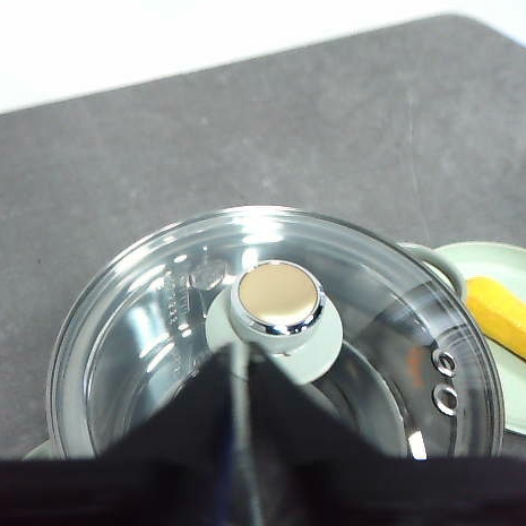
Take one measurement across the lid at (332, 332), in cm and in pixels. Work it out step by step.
Physical size: about 23.9 cm
Edge pixels: (61, 331), (479, 333)
Size in pixels = sqrt((479 - 61)^2 + (333 - 331)^2) = 418 px
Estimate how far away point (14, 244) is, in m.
0.527
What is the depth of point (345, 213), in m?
0.573
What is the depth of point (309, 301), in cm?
24.0
